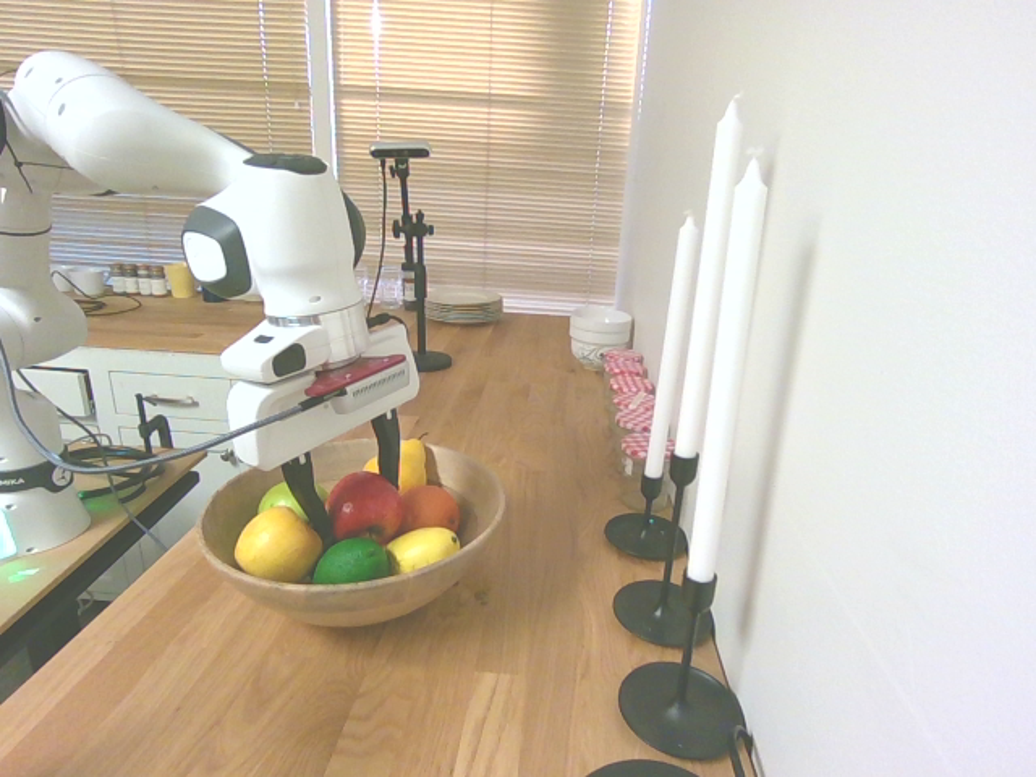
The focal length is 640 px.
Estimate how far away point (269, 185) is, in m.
0.511
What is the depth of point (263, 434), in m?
0.542
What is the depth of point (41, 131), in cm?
66.3
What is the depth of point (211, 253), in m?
0.554
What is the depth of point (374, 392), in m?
0.634
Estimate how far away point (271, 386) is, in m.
0.534
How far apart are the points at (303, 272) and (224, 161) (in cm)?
26.2
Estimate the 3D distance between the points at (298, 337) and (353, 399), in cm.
9.6
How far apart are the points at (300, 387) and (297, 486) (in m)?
0.102
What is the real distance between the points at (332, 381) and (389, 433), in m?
0.098
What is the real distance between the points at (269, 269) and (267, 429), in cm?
13.6
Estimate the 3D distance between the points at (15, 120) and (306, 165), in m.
0.423
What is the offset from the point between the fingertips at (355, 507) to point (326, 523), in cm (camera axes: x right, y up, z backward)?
-1.8, -0.8, 4.0
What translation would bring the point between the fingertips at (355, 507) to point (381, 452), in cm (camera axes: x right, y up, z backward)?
2.5, 5.6, -0.8
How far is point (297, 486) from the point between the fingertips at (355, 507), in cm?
7.8
